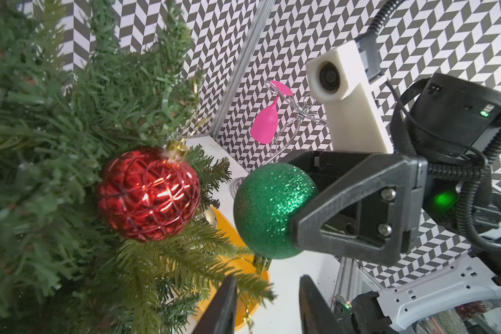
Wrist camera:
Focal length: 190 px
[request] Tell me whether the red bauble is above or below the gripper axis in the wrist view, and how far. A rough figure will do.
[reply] 33 millimeters up
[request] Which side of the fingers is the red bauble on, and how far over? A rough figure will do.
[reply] 54 millimeters to the left
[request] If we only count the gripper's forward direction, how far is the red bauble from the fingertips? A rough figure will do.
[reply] 23 millimeters
